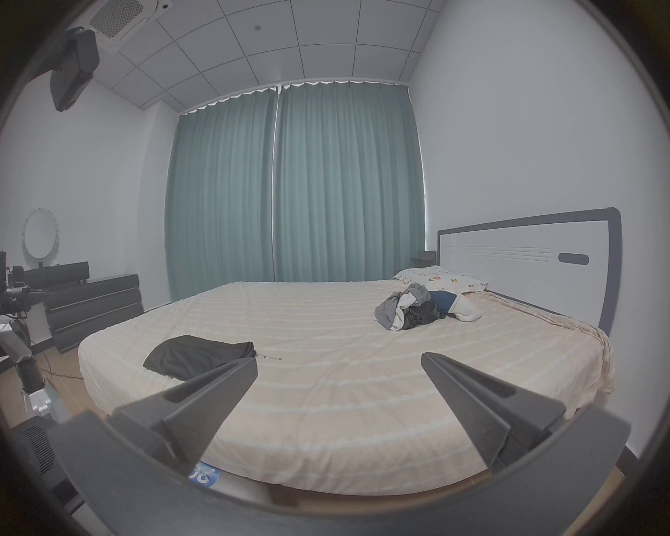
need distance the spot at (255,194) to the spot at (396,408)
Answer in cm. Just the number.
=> 215.1
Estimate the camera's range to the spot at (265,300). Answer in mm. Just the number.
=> 1047
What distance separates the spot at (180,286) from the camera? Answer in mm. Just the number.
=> 1969
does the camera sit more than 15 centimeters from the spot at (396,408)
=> yes
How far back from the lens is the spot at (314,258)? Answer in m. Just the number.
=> 1.932
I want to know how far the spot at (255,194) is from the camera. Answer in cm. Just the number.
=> 184.0
